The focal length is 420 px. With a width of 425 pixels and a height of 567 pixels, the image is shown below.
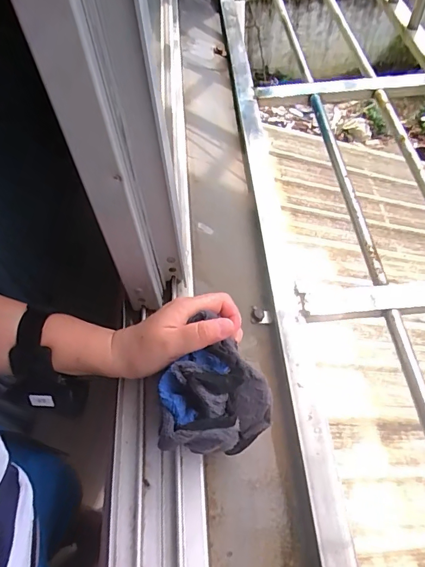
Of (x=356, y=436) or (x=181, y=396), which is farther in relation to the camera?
(x=356, y=436)

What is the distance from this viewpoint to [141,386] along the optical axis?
0.396 meters

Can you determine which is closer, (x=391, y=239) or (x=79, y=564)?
(x=79, y=564)

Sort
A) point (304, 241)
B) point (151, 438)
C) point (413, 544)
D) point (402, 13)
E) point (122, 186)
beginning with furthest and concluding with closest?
point (304, 241), point (413, 544), point (402, 13), point (151, 438), point (122, 186)

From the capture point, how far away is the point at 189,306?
368 millimetres

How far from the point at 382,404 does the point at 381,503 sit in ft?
1.251

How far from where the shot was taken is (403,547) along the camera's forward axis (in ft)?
4.166

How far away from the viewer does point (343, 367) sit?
1621 millimetres

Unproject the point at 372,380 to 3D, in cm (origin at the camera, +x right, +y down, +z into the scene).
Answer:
(61.8, 37.6, 162.8)

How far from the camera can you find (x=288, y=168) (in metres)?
2.197

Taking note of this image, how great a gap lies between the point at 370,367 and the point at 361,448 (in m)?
0.335

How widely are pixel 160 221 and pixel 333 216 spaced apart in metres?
1.847

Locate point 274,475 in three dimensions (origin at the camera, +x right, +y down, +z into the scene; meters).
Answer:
(0.060, 0.187, 0.411)

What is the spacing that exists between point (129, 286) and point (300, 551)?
29.1 centimetres

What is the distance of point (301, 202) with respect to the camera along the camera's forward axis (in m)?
2.070

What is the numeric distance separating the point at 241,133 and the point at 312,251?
1.293 metres

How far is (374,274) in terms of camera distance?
1.759ft

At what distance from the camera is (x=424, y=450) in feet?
4.839

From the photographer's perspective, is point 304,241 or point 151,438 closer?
point 151,438

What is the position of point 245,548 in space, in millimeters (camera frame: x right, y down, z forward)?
(29, 230, 365)

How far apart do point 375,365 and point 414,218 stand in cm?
98.4

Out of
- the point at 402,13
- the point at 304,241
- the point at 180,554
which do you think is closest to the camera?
the point at 180,554

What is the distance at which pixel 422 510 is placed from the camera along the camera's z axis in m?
1.359
